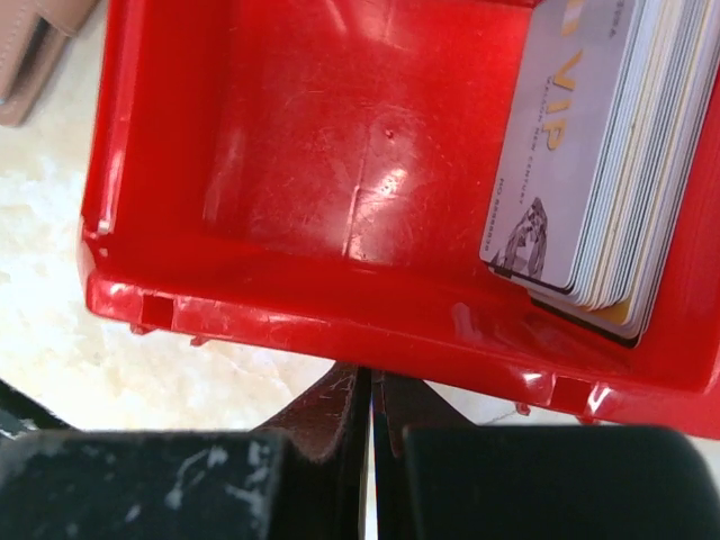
is the camera less than 8 inches away from pixel [493, 227] -> Yes
I need to know if pixel [230, 358] is closer than 4.9 inches to the camera. -> No
What's the camera's distance to pixel [199, 386] in inches? -> 7.6 inches
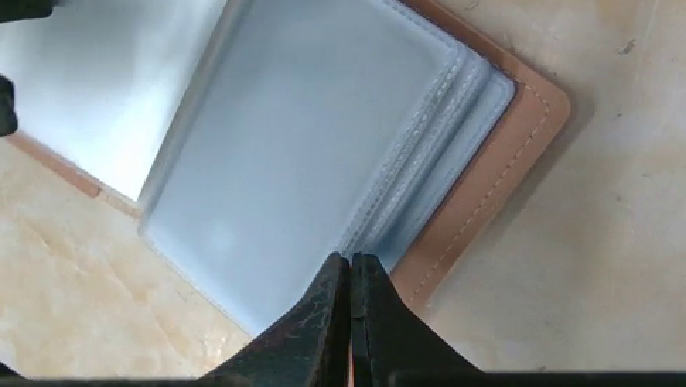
is the camera less than 2.9 inches away from pixel [504, 218] -> No
I need to know if pixel [61, 341] is closer than 20 inches to the camera. -> Yes
What's the camera's distance to pixel [135, 335] in inches? -> 8.5 inches
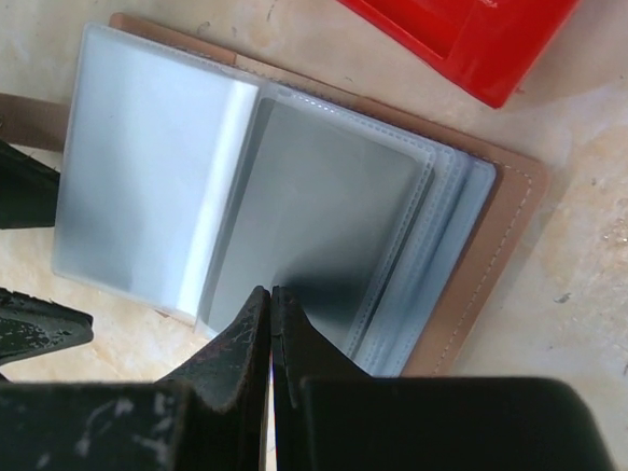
is the camera less than 3 inches away from pixel [328, 442] -> Yes
I need to know if pixel [343, 212] is closer than 8 inches to the camera. -> Yes
What's the camera's distance to pixel [59, 210] in inches? -> 6.7 inches
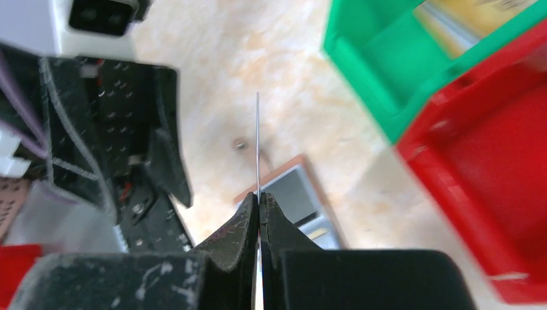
is the camera less than 5 inches away from pixel [33, 93] -> No
I need to know if pixel [307, 97] is closer than 18 inches to the camera. -> Yes
What's the camera's distance to pixel [318, 126] in inches? -> 12.0 inches
